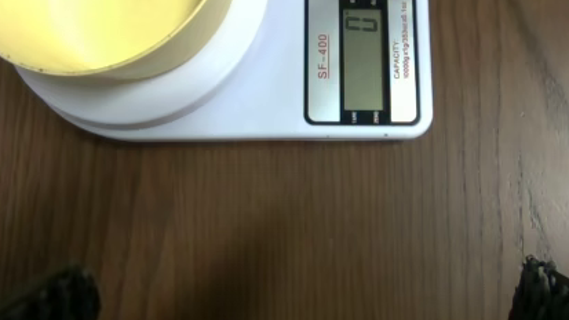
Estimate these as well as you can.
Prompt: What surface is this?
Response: Dark brown wood-grain tabletop

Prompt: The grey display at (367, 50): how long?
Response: The maximum extent of the grey display at (367, 50) is roughly 0.052 metres.

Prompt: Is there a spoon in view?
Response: No, there's no spoon in view.

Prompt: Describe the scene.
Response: A white digital scale sits at the top of the view with a pale yellow bowl on its round platform. Its panel has a small grey screen and printed labels. Dark, blurry gripper tips show at the lower corners.

